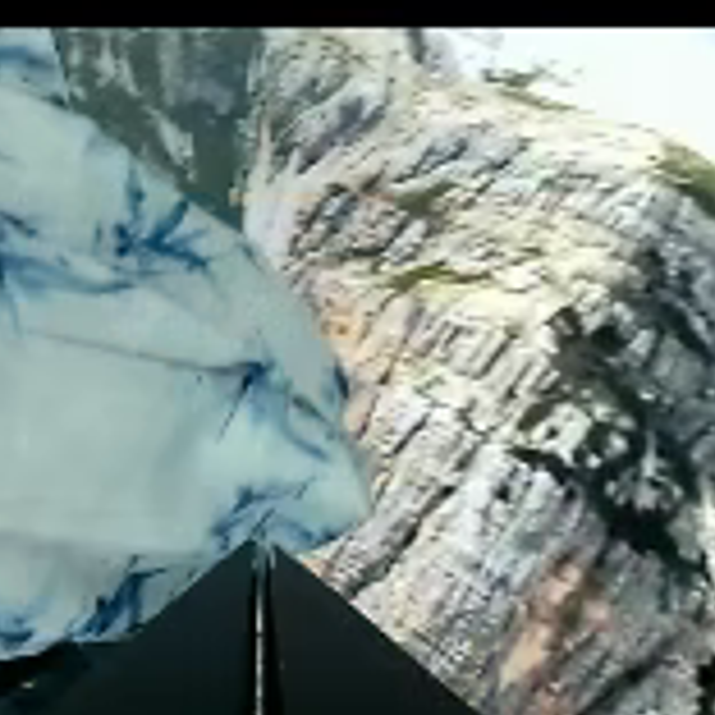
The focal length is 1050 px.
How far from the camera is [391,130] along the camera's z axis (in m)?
0.488

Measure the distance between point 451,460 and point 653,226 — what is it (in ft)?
0.410

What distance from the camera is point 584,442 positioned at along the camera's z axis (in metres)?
0.439

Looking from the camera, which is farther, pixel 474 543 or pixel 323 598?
pixel 474 543

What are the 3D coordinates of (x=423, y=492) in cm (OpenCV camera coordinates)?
(2.8, 5.7, 44.3)

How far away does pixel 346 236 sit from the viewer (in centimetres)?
47.7

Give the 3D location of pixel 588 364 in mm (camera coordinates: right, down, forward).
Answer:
(94, 3, 444)

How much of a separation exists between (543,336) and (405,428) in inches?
2.67

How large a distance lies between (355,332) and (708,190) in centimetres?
15.2

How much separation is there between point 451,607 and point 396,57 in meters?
0.249

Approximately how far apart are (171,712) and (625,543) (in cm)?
35.5

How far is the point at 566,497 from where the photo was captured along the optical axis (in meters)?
0.435

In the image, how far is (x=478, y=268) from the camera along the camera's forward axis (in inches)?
18.15

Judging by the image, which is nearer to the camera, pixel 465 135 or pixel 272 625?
pixel 272 625

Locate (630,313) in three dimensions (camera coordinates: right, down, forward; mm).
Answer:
(110, -17, 445)

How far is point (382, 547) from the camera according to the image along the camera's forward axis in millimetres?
441

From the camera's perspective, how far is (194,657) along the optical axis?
0.117 meters

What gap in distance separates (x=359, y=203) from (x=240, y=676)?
14.50 inches

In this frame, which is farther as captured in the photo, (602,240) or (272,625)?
(602,240)

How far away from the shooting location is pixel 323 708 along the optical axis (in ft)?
0.342

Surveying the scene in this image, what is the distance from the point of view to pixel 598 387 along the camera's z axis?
0.442m
